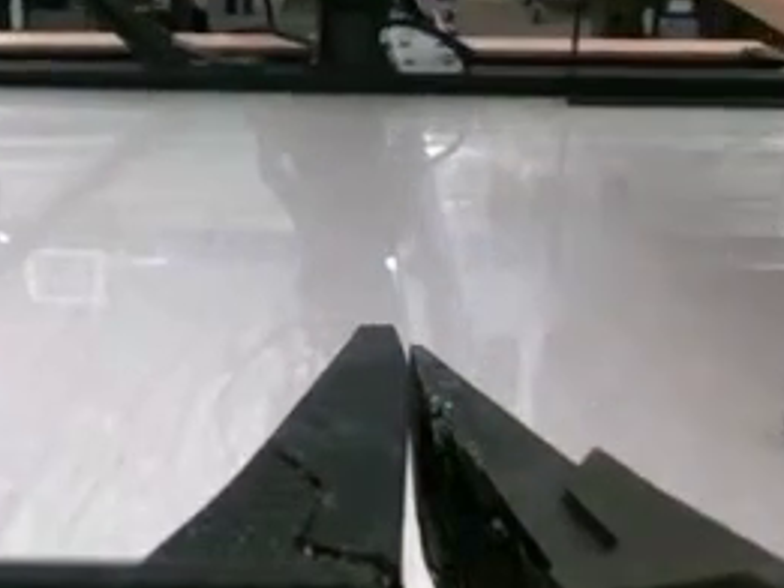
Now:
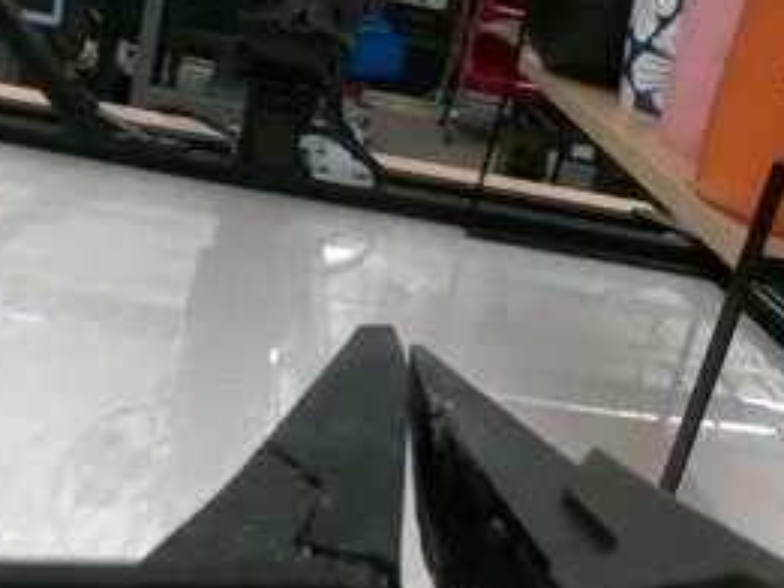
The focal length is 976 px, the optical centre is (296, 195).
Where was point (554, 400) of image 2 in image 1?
[685, 264]
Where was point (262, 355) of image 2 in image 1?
[381, 265]
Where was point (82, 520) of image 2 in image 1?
[230, 446]
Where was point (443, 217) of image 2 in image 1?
[541, 90]
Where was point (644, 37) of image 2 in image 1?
out of view
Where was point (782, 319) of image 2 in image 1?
out of view
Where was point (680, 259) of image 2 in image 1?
out of view
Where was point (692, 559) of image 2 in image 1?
on the gripper
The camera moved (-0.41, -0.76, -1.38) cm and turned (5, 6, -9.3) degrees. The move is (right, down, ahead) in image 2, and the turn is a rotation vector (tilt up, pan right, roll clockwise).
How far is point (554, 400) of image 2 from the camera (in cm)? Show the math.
Same point in image 1: (685, 264)
Lens distortion: small
Without the rotation = (685, 264) rotated by (-5, -6, 9.3) degrees = (553, 399)
Disparity in x = 553 - 554 = -1 px, too small to triangulate
Depth: about 52.8 cm
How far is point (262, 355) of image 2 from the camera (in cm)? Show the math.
Same point in image 1: (381, 265)
Lens distortion: small
Without the rotation = (381, 265) rotated by (-5, -6, 9.3) degrees = (260, 355)
Disparity in x = 260 - 262 = -2 px, too small to triangulate
Depth: about 51.1 cm
